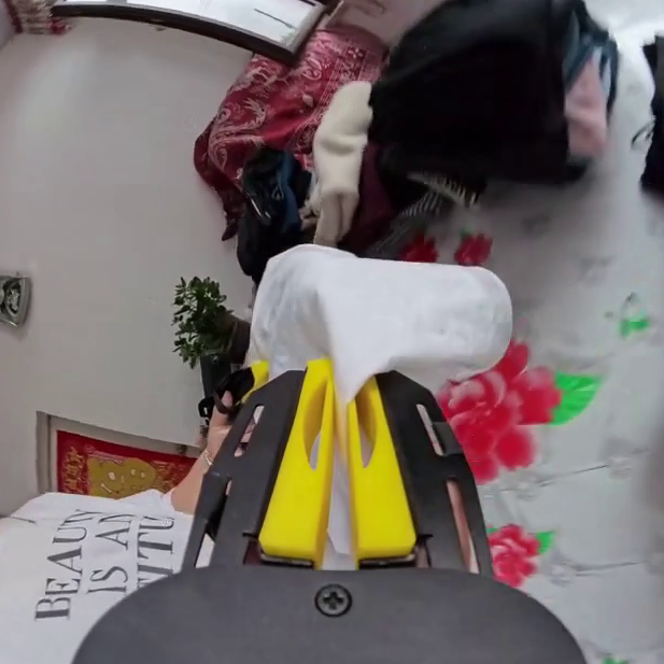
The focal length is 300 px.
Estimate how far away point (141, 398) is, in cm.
147.6
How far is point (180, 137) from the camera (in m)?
1.174
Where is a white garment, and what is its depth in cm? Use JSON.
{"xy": [340, 139], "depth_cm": 44.0}
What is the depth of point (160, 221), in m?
1.269
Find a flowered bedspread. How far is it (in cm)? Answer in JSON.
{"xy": [574, 443], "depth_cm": 23.4}
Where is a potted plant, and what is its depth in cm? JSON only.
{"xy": [208, 336], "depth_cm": 113.9}
